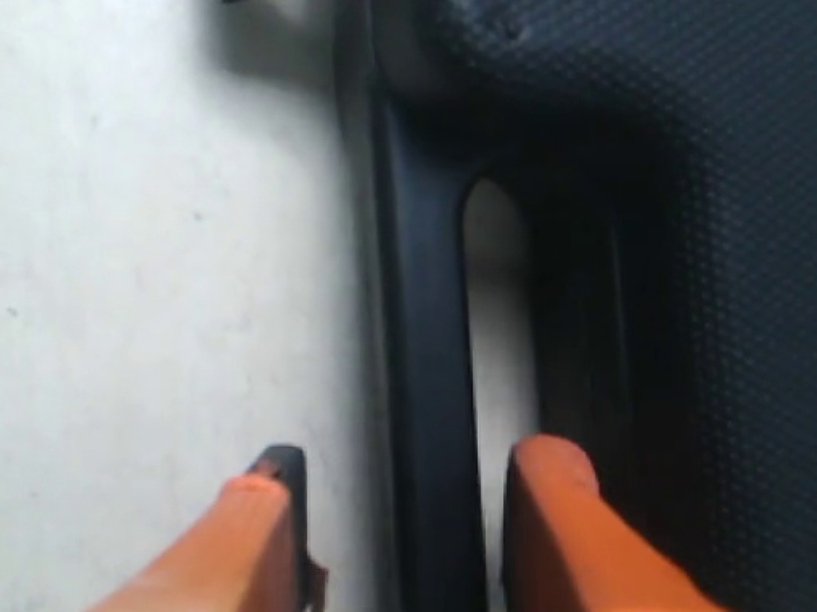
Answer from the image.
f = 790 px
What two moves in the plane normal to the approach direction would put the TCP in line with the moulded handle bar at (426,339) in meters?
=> 0.003 m right, 0.025 m up
